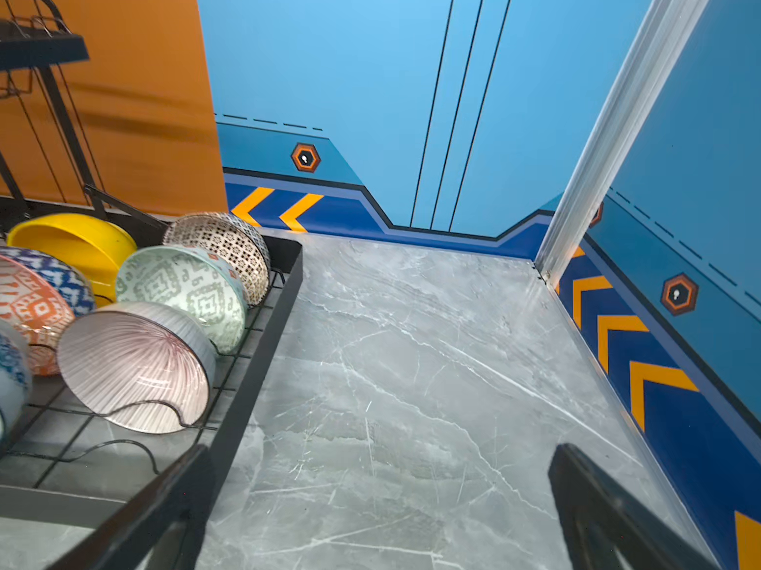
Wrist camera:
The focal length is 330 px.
[request] From the wrist camera, does the plain yellow bowl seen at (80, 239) show up left or right of the gripper?
[reply] left
[request] Tell me whether the jaws would still fall short of the plain yellow bowl once pushed 40 cm along their axis. True or false?
[reply] false
